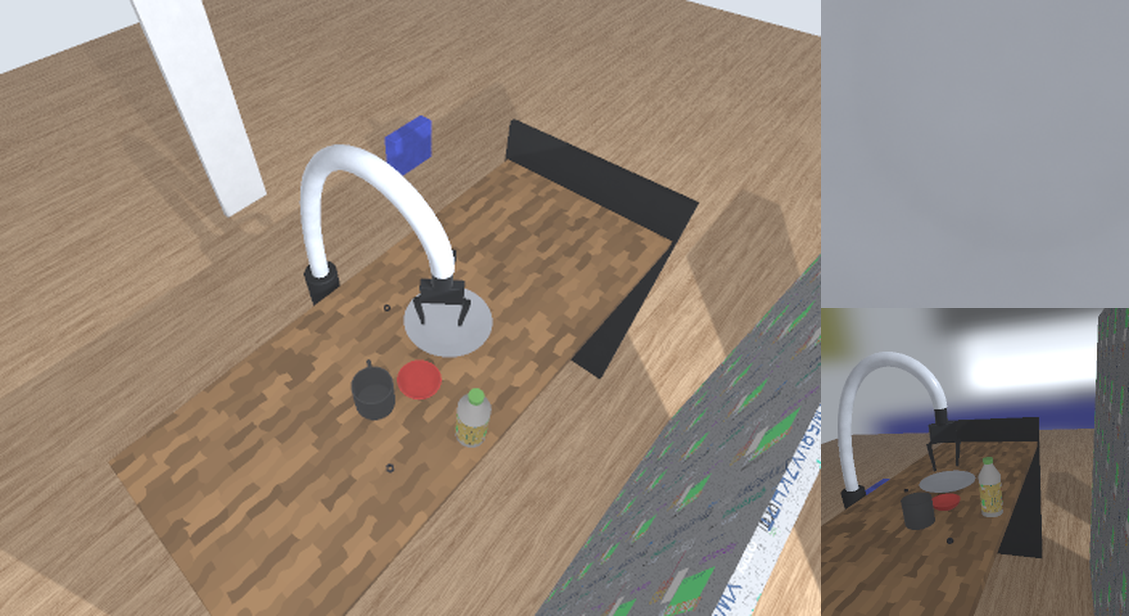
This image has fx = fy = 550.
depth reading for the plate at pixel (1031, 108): 0.202 m
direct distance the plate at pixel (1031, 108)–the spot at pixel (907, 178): 0.054 m
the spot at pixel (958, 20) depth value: 0.197 m
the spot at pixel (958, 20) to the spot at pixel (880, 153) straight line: 0.056 m
